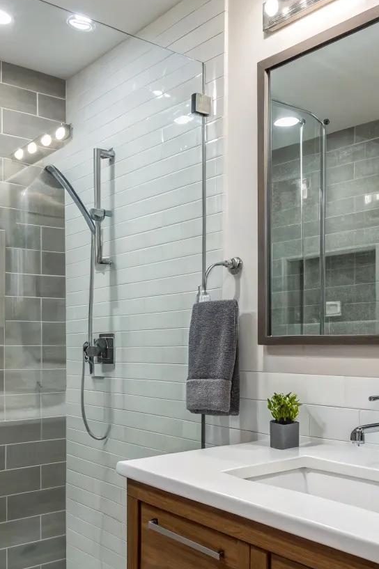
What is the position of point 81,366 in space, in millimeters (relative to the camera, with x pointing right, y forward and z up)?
(-406, 2196, -313)

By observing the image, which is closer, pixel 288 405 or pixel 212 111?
pixel 288 405

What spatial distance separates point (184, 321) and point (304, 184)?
682 millimetres

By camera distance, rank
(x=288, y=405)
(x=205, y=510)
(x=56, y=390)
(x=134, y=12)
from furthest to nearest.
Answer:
(x=134, y=12) → (x=56, y=390) → (x=288, y=405) → (x=205, y=510)

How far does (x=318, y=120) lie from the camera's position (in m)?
1.92

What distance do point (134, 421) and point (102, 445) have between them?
15 cm

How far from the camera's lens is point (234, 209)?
222 cm

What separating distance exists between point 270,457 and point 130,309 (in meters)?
0.93

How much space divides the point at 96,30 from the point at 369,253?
4.43 feet

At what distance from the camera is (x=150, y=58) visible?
2.44 m

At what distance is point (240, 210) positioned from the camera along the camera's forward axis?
7.20ft

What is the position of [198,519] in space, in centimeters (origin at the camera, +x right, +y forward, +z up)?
(2, 132, -55)

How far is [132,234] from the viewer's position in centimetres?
238

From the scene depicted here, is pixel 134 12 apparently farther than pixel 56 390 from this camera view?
Yes

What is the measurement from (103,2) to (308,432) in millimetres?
1934

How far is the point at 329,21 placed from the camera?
6.35 ft

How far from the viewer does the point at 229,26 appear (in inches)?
91.3

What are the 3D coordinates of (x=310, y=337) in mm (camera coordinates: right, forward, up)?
(384, 1851, -171)

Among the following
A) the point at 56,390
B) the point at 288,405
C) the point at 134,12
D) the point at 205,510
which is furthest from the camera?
the point at 134,12

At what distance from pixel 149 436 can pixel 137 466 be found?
0.75m

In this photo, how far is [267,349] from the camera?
2.02 metres

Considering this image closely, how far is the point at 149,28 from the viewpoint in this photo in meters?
2.74

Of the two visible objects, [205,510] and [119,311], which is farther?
[119,311]
